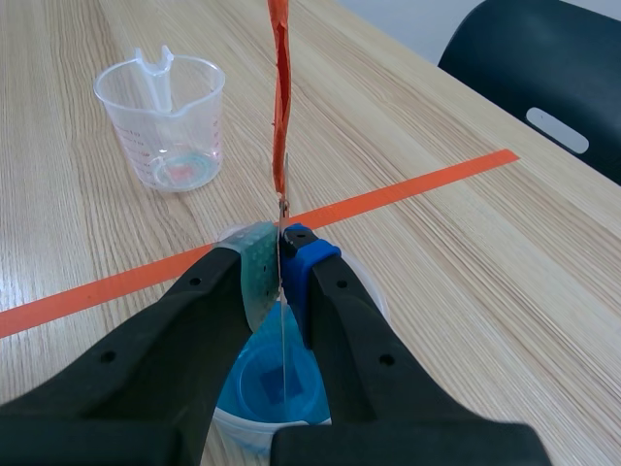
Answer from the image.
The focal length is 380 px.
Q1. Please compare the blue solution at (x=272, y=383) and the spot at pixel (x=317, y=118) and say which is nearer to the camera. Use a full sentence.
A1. Of the blue solution at (x=272, y=383) and the spot at pixel (x=317, y=118), the camera is closer to the blue solution at (x=272, y=383).

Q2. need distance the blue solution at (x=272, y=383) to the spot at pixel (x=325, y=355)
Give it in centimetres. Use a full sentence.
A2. The 3D distance between the blue solution at (x=272, y=383) and the spot at pixel (x=325, y=355) comes to 14.4 cm.

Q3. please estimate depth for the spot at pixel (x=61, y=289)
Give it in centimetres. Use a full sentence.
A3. The spot at pixel (x=61, y=289) lies at roughly 25.7 cm from the camera.

